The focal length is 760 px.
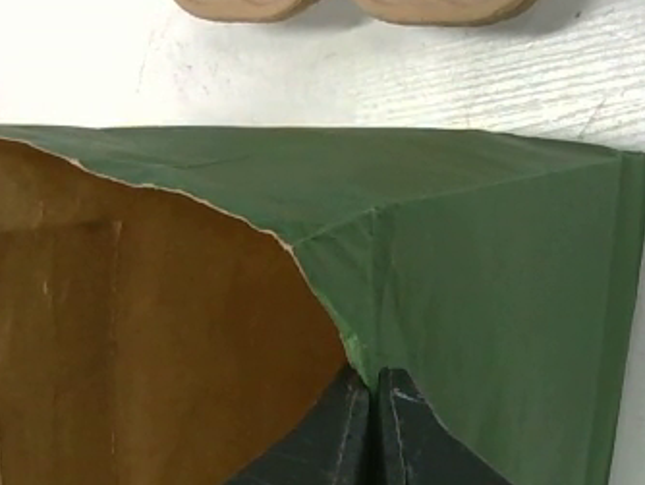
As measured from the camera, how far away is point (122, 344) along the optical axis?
0.781 feet

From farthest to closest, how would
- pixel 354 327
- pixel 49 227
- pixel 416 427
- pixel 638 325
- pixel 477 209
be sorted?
1. pixel 638 325
2. pixel 49 227
3. pixel 477 209
4. pixel 354 327
5. pixel 416 427

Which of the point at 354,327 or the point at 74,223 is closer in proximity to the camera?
the point at 354,327

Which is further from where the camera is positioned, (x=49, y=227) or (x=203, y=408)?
(x=203, y=408)

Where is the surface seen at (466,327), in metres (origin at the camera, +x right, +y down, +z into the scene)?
(0.035, 0.021, 0.182)

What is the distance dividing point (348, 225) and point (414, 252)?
0.03m

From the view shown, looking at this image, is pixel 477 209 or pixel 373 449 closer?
pixel 373 449

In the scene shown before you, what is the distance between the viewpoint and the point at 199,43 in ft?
1.56

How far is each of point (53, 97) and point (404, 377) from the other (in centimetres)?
48.1

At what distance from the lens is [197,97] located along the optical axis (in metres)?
0.48

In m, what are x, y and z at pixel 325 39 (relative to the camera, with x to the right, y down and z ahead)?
(0.002, -0.112, 0.428)

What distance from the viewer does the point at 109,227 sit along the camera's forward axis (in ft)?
0.74

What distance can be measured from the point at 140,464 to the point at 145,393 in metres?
0.03

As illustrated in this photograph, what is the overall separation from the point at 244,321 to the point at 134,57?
284 millimetres

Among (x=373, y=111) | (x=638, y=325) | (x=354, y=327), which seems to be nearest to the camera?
(x=354, y=327)

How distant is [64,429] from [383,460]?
159 millimetres

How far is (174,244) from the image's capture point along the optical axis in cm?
24.5

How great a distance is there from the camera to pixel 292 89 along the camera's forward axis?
0.44 meters

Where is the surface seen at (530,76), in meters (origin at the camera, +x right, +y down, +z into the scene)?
(0.102, -0.081, 0.368)

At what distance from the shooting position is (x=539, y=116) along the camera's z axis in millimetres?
368

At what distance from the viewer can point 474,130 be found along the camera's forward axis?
36.9 cm

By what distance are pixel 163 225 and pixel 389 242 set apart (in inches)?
4.30

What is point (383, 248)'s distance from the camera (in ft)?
0.48
